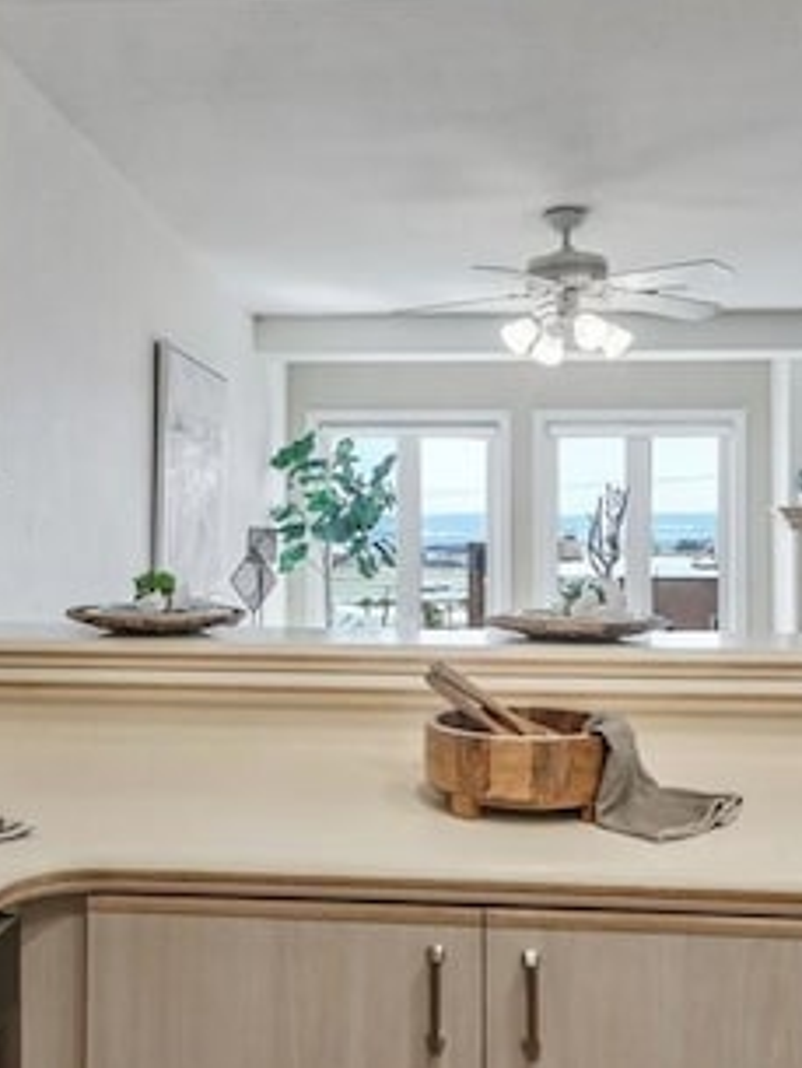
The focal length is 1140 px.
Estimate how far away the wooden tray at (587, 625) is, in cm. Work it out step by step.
Opposite edges: (492, 623), (661, 628)
Physical size ≈ 28.7 cm
Size in the image = sqrt((661 - 492)^2 + (628 - 623)^2) = 169 px
Depth = focal length * physical size / size in the image = 1140 * 28.7 / 169 = 193.6 cm
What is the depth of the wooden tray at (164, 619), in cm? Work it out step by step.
Opposite edges: (69, 619), (242, 615)
Physical size ≈ 30.3 cm
Size in the image = sqrt((242 - 69)^2 + (619 - 615)^2) = 173 px
Depth = focal length * physical size / size in the image = 1140 * 30.3 / 173 = 199.7 cm
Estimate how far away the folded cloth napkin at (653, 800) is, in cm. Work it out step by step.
Opposite edges: (589, 719), (736, 817)
Physical size ≈ 22.8 cm
Size in the image = sqrt((736 - 589)^2 + (817 - 719)^2) = 177 px
Depth = focal length * physical size / size in the image = 1140 * 22.8 / 177 = 146.8 cm
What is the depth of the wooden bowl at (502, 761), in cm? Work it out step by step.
Opposite edges: (423, 761), (604, 763)
Physical size ≈ 23.3 cm
Size in the image = sqrt((604 - 423)^2 + (763 - 761)^2) = 181 px
Depth = focal length * physical size / size in the image = 1140 * 23.3 / 181 = 146.8 cm
